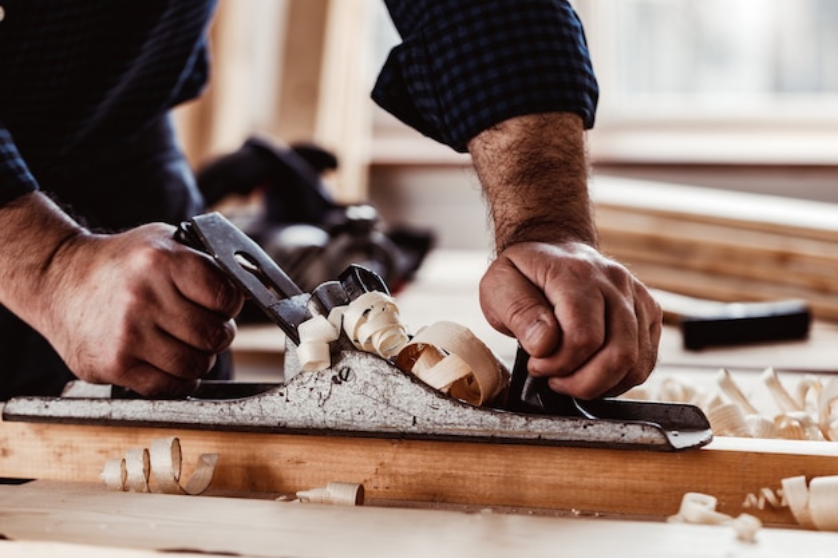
### Not the length, the width: how wide is the blurred power tool in background at (309, 217)?
0.23 metres

